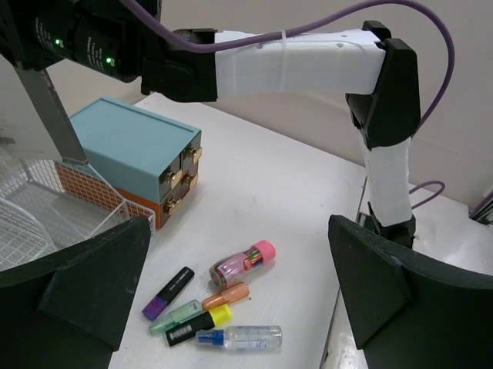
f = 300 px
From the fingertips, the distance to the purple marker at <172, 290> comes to 404 millimeters.
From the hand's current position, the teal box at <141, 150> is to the left.
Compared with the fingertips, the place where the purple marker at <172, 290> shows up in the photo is lower.
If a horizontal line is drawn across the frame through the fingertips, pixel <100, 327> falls below it.
